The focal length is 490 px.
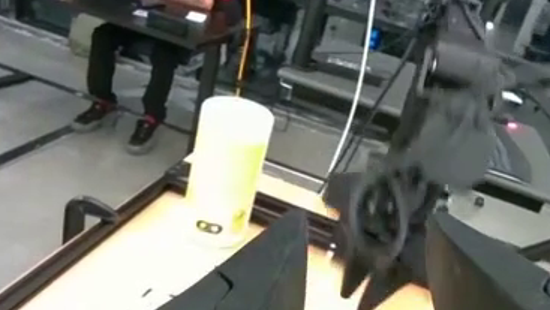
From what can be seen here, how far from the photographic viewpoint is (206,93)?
2512 millimetres

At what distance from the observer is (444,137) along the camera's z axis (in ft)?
1.266

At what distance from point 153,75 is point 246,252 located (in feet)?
8.839

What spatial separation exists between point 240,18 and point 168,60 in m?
0.455

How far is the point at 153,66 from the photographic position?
2642mm

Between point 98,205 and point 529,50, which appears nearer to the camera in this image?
point 98,205

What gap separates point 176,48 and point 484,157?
236.4cm

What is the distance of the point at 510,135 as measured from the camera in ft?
4.648

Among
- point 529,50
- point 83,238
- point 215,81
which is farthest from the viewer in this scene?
point 529,50

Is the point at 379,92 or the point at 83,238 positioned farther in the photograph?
the point at 379,92

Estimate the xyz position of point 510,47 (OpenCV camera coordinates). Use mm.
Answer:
(1636, -751, 3218)

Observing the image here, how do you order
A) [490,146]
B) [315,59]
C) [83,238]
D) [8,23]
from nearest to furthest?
[490,146], [83,238], [315,59], [8,23]

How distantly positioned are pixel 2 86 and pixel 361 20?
234.3 cm

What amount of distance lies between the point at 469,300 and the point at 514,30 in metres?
3.610

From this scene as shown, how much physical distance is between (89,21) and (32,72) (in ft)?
1.912

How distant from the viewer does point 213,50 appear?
239.2cm

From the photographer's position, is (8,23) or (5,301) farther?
(8,23)

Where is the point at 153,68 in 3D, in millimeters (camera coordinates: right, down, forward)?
(-640, -464, 2647)

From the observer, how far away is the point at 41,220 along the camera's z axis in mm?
2034

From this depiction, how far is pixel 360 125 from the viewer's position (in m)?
1.196

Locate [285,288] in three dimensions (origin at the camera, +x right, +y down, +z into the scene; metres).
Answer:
(0.002, 0.021, 0.077)

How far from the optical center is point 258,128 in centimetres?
70.2

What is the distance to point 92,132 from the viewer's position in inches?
109.65
